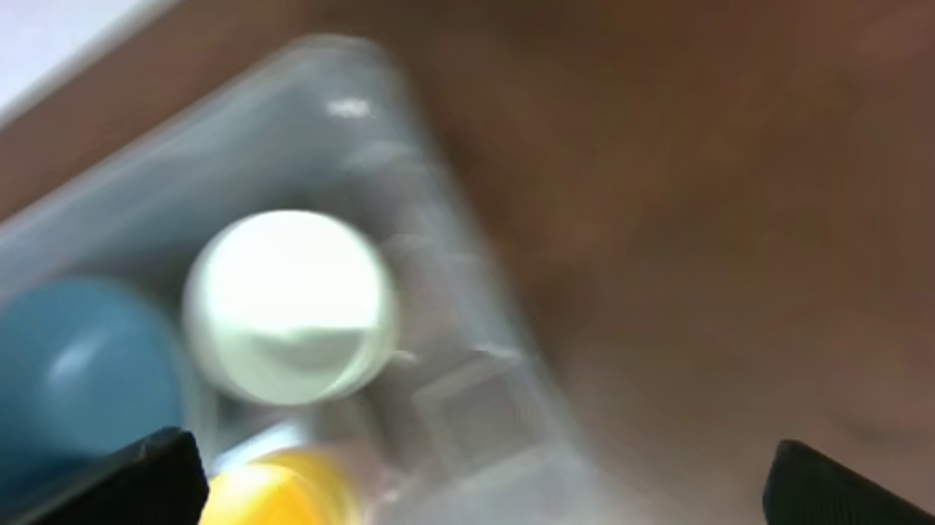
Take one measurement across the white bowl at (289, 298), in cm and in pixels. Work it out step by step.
Actual size ≈ 12.0 cm
Opposite edges: (291, 211), (291, 404)
Apparent size = 404 - 211 = 193 px
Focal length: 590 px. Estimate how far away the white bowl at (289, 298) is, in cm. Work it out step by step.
Depth = focal length * actual size / apparent size = 590 * 12.0 / 193 = 36.7 cm
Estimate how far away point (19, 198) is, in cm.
48.2
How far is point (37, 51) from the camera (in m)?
0.474
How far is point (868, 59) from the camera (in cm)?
38.5
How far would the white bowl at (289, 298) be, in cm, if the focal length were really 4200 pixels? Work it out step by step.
Depth = focal length * actual size / apparent size = 4200 * 12.0 / 193 = 261.1 cm
